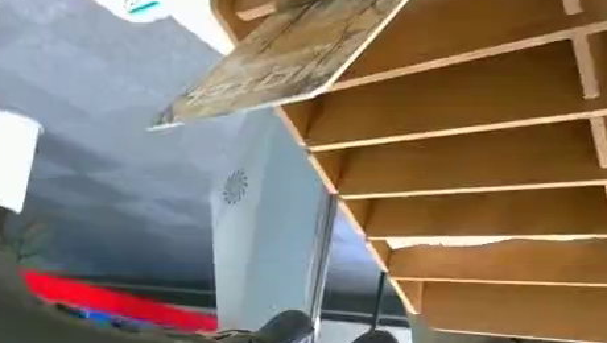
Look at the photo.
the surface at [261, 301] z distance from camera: 50.0 inches.
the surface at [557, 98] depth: 6.1 inches.
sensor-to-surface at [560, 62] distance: 6.3 inches.
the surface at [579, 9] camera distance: 5.2 inches.
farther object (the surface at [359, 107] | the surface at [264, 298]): The surface at [264, 298].
